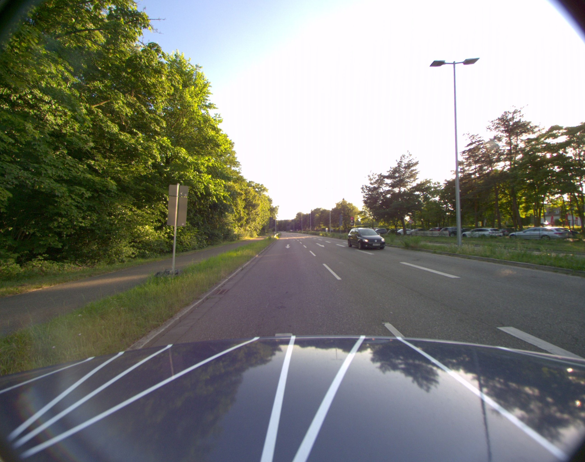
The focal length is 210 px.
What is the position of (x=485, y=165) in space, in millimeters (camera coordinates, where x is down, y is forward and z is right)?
(-11762, 35662, 33319)

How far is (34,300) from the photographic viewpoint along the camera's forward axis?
491 centimetres

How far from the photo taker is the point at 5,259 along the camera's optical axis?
6.48 m

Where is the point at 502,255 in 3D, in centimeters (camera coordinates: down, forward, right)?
(92, 852, 868)

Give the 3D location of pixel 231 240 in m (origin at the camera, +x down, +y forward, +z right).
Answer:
(0.93, 28.04, -8.45)

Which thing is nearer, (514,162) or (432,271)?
(432,271)

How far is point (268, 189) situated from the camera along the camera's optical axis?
217 feet

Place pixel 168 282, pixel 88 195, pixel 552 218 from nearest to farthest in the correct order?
pixel 168 282 < pixel 88 195 < pixel 552 218

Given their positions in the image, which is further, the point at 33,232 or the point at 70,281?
the point at 33,232

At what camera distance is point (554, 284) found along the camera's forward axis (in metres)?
5.53

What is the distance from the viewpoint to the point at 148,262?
416 inches

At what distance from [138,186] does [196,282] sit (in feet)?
27.5

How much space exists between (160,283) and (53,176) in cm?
556

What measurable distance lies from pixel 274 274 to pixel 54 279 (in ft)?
23.6

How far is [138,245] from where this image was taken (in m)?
12.1

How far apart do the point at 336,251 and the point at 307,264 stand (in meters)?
5.83

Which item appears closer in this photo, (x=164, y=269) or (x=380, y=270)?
(x=380, y=270)

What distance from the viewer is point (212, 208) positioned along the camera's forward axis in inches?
673

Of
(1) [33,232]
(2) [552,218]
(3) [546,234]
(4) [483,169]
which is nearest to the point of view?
(1) [33,232]

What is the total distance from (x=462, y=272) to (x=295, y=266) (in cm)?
627

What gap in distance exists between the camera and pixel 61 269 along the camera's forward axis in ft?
24.9

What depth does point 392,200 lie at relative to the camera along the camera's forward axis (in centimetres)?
4291

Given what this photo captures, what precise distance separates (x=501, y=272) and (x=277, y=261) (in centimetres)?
897
